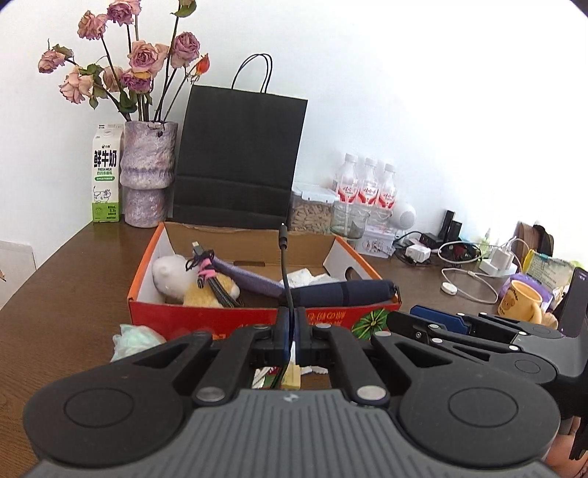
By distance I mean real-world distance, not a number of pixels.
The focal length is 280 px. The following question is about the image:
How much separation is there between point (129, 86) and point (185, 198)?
27.3cm

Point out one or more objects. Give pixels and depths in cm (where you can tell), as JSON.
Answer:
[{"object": "yellow mug", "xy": [520, 302], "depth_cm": 42.9}, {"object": "thin black cable", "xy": [285, 272]}, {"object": "crumpled pale green bag", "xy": [136, 338], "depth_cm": 21.7}, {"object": "orange-red cardboard box", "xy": [206, 313], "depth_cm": 26.2}, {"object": "pink tie", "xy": [206, 274]}]

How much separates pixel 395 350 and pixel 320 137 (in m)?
0.67

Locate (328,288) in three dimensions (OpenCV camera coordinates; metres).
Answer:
(0.041, 0.047, 0.305)

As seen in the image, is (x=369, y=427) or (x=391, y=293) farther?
(x=391, y=293)

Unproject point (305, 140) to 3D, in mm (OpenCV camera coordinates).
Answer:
(35, -271, 667)

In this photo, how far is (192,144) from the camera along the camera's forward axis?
52.4 centimetres

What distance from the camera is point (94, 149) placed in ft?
1.57

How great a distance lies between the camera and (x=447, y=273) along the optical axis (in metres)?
0.66

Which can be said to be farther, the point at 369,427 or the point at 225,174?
the point at 225,174

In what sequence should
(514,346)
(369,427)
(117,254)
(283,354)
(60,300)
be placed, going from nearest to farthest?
(369,427) < (283,354) < (514,346) < (60,300) < (117,254)

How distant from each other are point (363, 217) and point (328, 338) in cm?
56.4

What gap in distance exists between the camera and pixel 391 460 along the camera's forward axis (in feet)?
0.12

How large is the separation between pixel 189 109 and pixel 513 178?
1184 mm

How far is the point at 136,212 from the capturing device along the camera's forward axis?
0.55 m

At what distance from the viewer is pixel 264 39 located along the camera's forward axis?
53.9 centimetres

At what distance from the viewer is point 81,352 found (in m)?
0.23

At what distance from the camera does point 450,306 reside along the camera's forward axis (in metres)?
0.49
